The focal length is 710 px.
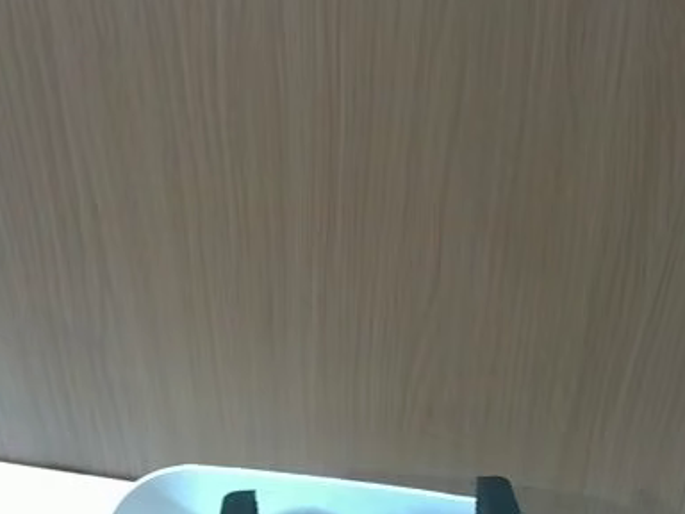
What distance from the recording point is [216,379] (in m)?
0.422

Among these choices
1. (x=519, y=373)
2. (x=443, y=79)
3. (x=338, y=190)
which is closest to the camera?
(x=443, y=79)

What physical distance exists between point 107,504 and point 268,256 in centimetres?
22.1

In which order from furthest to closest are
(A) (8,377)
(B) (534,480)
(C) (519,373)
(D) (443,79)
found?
(A) (8,377) > (B) (534,480) > (C) (519,373) > (D) (443,79)

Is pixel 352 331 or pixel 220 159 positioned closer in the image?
pixel 220 159

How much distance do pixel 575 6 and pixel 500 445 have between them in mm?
241

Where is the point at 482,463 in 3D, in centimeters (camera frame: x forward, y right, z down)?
(41.2, 8.3, 12.3)

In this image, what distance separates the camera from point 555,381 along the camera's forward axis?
37.4cm

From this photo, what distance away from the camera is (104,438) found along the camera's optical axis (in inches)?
18.32

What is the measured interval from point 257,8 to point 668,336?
253 mm

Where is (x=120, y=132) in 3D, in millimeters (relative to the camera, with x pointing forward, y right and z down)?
(357, -111, -62)

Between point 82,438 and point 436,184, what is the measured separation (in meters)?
0.300

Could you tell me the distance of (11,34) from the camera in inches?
13.54

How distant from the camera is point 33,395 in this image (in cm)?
45.9

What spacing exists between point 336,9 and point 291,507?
22.6cm

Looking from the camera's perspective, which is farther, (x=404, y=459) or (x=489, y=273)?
(x=404, y=459)

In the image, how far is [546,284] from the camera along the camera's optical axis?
0.349 meters

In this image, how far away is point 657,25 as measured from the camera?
11.24 inches

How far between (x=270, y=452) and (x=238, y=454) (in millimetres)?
23

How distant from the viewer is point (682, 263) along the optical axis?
1.079 ft

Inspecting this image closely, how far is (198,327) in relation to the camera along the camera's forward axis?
15.97 inches

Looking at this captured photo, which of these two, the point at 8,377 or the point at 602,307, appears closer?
the point at 602,307

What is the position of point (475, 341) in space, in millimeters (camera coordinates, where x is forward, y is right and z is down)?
(373, 71, 46)
